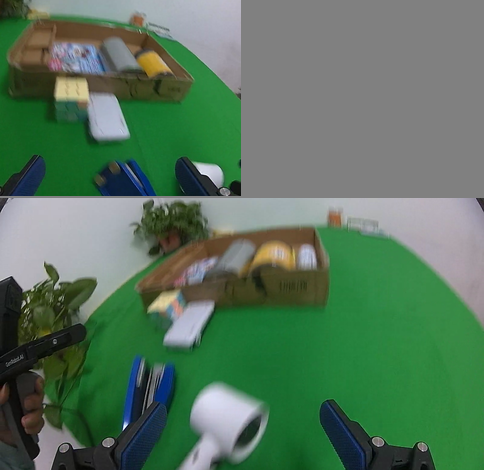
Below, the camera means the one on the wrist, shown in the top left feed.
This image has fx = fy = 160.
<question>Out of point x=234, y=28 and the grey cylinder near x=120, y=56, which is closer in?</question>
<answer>the grey cylinder near x=120, y=56</answer>
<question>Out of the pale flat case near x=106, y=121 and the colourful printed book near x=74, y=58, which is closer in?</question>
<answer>the pale flat case</answer>
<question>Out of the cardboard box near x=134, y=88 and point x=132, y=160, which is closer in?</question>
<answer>point x=132, y=160</answer>
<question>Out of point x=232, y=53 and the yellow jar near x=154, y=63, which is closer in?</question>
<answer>the yellow jar near x=154, y=63</answer>
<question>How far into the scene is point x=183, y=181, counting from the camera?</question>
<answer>9.0cm</answer>
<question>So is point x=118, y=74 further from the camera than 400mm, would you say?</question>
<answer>no</answer>
